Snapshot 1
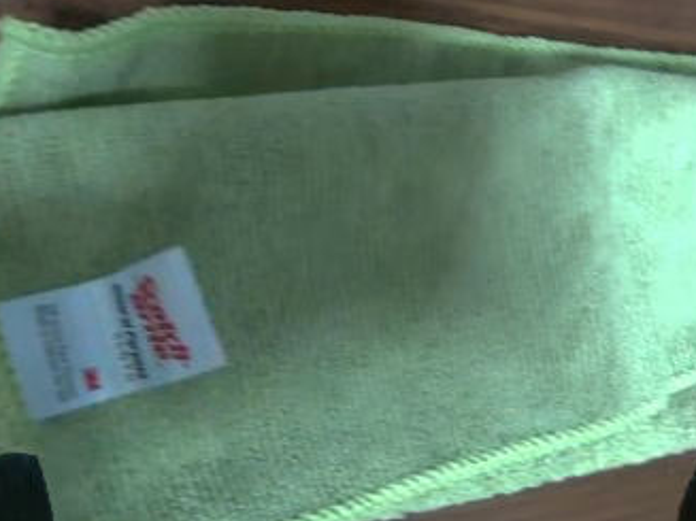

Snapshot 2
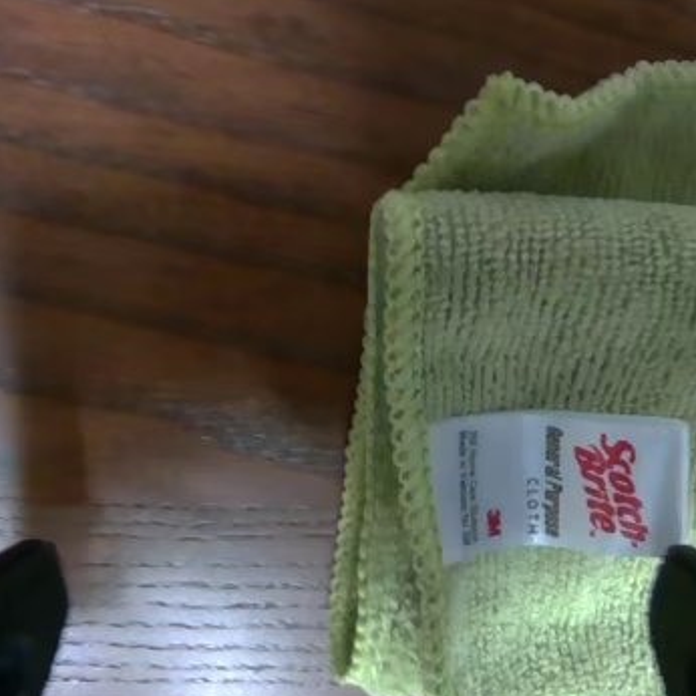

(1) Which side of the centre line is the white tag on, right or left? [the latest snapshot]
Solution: right
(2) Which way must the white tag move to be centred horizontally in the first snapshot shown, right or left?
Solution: right
